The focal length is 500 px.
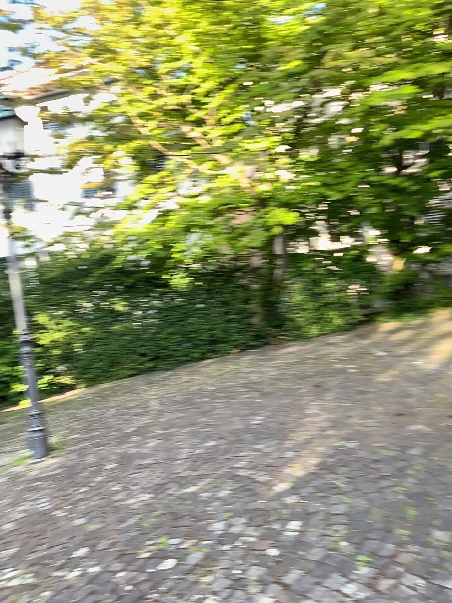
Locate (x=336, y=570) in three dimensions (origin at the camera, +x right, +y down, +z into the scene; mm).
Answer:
(478, 1176, 2141)

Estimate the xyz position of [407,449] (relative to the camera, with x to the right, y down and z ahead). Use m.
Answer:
(1.19, 1.01, 3.26)

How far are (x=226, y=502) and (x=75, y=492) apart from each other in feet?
4.43

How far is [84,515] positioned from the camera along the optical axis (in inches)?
129

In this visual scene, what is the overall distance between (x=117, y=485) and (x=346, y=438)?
1735 mm

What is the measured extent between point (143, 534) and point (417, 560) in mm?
1478

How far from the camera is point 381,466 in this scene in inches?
121

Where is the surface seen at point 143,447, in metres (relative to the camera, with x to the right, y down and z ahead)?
(-0.75, 1.40, 4.58)

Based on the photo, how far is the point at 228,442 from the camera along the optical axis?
4.25 metres

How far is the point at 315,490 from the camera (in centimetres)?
293

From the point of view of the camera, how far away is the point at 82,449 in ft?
16.4

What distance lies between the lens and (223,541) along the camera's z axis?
2582 millimetres

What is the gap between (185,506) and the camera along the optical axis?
311 centimetres

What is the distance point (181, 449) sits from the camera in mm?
4289

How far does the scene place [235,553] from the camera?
2447 millimetres
